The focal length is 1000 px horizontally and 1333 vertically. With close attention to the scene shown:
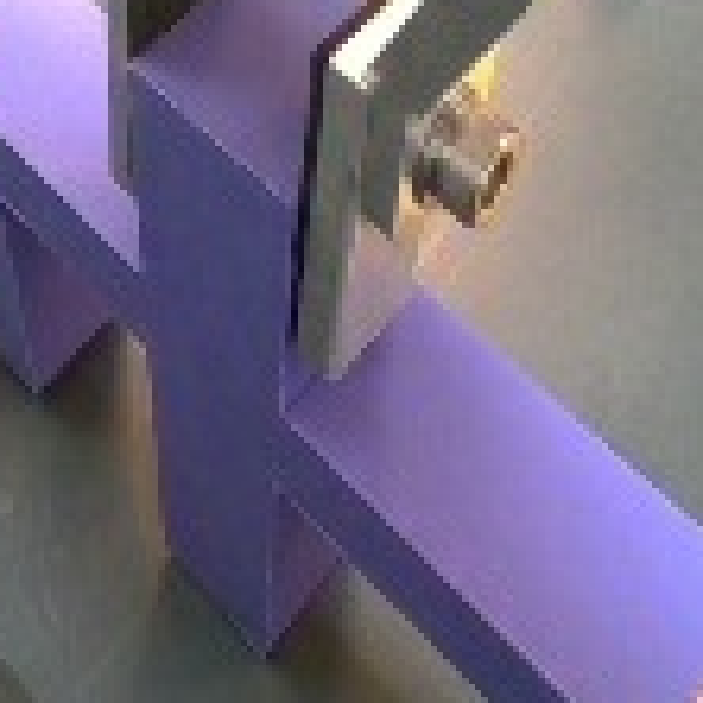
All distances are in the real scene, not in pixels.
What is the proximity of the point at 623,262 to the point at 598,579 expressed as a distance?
12.5 cm

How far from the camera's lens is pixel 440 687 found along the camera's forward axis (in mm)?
206

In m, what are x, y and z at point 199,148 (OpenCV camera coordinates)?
(-0.022, -0.022, 0.142)

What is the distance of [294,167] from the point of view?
0.138 metres

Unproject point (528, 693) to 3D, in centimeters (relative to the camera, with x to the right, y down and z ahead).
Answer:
(2.6, 3.8, 15.1)

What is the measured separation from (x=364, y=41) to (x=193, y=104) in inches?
1.18

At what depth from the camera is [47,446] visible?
225 millimetres

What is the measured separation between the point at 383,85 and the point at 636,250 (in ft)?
0.546

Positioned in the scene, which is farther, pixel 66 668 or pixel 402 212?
pixel 66 668

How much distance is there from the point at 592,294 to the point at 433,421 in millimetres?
110

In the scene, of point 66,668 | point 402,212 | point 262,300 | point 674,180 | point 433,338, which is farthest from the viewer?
point 674,180

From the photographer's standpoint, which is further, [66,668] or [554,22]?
[554,22]

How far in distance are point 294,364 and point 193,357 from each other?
0.024 meters

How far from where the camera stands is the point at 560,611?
15.1 centimetres

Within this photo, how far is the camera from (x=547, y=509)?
159 mm

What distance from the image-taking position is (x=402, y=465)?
0.525 ft

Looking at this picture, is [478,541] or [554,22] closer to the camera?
[478,541]

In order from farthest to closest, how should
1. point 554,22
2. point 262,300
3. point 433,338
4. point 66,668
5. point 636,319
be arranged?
point 554,22, point 636,319, point 66,668, point 433,338, point 262,300

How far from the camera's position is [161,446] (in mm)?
203

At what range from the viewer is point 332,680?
20.5cm

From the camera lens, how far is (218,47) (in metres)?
0.148

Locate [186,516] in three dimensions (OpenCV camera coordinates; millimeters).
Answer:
(-35, 26, 206)

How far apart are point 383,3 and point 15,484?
133mm
